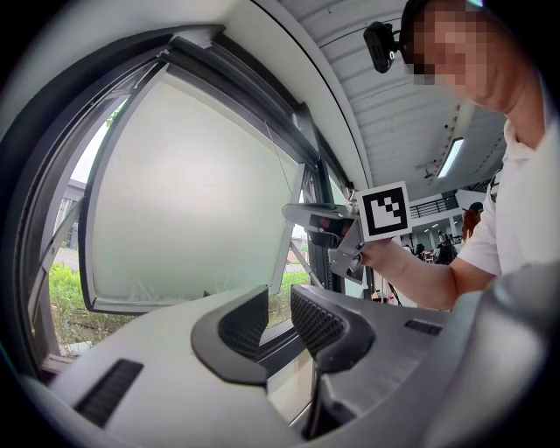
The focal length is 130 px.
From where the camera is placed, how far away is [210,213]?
1.425 feet

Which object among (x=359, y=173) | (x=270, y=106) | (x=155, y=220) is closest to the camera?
(x=155, y=220)

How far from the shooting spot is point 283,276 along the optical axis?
0.68 meters

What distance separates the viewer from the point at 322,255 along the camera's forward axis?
0.59 metres

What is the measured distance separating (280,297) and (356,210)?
2.174ft

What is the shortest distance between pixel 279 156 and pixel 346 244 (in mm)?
618

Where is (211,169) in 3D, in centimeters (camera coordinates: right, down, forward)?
(-23.3, -18.8, 41.6)

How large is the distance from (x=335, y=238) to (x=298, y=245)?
0.51 metres

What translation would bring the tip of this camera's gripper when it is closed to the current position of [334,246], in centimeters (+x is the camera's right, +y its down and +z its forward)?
(8.9, -1.3, 10.2)

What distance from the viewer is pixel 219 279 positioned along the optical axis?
470mm

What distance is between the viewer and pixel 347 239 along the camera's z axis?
0.528ft

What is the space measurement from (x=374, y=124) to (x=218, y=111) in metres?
1.99

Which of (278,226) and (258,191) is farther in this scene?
(278,226)

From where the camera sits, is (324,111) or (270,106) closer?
(270,106)

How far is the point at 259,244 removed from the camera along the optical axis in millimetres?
611

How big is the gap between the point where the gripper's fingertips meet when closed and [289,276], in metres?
0.63

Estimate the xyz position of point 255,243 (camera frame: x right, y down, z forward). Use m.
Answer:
(-0.101, 0.096, 0.596)

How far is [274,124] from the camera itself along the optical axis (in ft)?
1.59

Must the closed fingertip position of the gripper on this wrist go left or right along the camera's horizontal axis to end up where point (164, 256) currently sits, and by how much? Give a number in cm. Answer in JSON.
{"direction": "left", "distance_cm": 36.1}

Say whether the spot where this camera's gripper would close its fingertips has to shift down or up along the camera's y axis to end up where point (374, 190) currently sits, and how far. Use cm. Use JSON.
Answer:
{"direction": "up", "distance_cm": 9.2}

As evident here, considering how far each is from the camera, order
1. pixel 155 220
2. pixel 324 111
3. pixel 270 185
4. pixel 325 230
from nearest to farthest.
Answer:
pixel 325 230 < pixel 155 220 < pixel 270 185 < pixel 324 111

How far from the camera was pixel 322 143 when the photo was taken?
1.36 m

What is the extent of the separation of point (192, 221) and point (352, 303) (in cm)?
46.5

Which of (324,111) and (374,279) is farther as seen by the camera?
(374,279)

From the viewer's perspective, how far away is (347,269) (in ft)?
0.62

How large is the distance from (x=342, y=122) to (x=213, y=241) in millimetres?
1600

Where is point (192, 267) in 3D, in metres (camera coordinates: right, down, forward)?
(-0.295, 0.154, 0.396)
